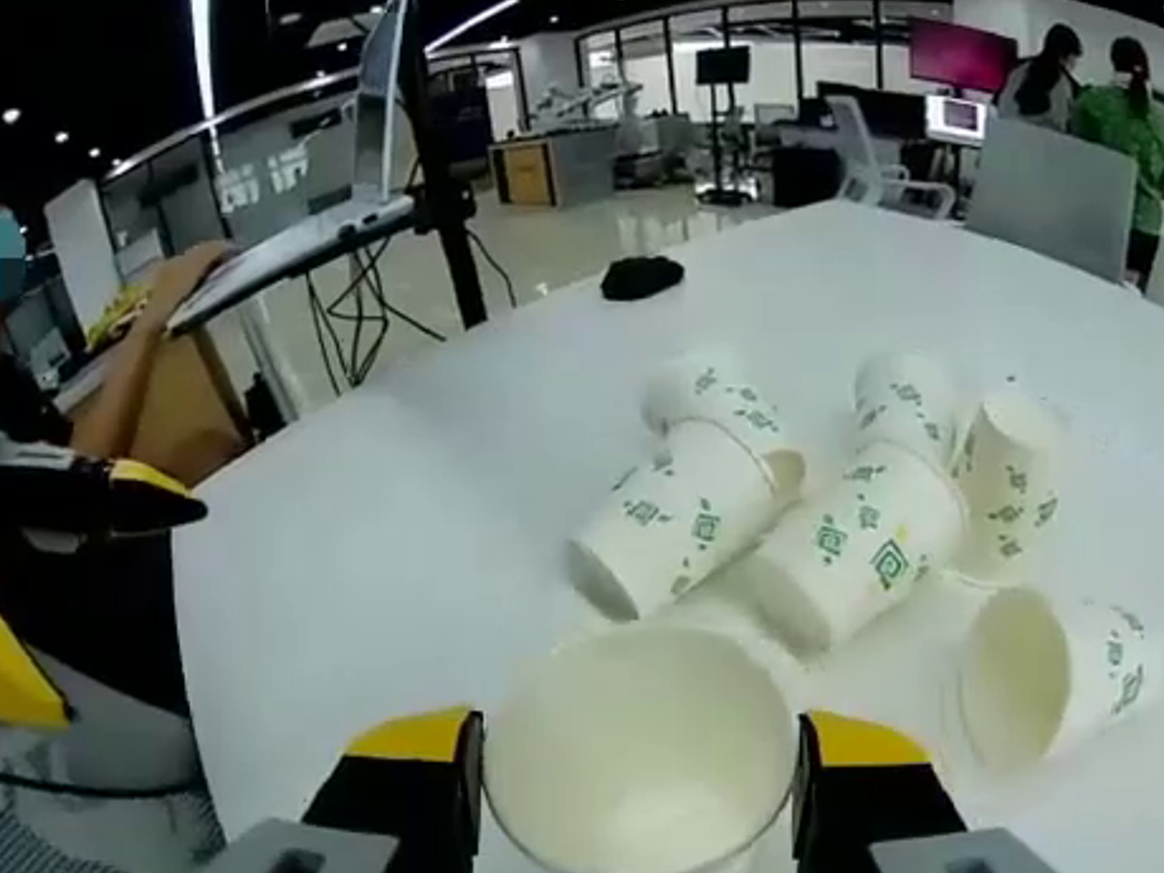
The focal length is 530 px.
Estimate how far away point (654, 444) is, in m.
0.35
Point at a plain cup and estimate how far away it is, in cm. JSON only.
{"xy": [689, 507], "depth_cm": 22.4}
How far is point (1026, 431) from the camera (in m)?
0.20
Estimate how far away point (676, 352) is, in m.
0.45
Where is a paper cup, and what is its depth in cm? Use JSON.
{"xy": [643, 747], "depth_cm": 9.3}
